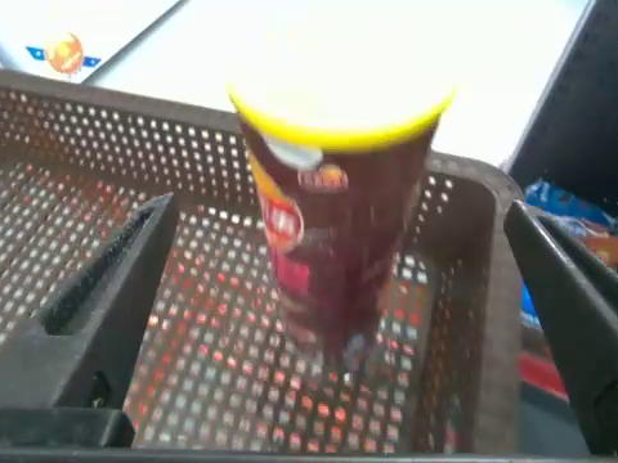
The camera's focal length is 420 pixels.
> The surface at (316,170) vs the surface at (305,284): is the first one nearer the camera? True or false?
true
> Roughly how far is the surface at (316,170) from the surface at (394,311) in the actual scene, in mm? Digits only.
204
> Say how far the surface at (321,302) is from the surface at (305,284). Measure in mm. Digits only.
15
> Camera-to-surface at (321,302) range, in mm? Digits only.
176
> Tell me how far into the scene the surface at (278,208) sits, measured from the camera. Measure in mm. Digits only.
135
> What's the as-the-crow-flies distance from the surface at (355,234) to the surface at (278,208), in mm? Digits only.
26
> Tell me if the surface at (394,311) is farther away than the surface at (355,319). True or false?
true
